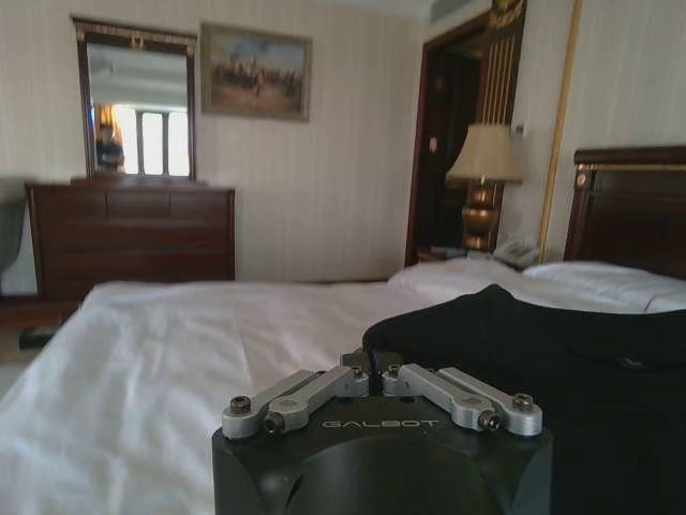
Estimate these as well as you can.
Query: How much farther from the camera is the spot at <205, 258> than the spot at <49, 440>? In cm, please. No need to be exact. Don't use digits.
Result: two hundred eighteen centimetres
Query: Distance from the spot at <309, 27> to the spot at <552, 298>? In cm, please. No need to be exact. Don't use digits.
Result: two hundred seventy-nine centimetres
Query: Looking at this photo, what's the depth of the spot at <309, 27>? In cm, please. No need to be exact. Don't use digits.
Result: three hundred sixteen centimetres
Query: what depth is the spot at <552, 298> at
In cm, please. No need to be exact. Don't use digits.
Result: one hundred thirty-one centimetres
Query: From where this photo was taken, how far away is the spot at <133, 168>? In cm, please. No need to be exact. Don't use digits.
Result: two hundred ninety-four centimetres
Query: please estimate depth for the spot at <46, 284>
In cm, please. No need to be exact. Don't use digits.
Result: two hundred fifty-one centimetres
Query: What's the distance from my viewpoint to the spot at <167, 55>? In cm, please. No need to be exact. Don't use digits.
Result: two hundred eighty-four centimetres
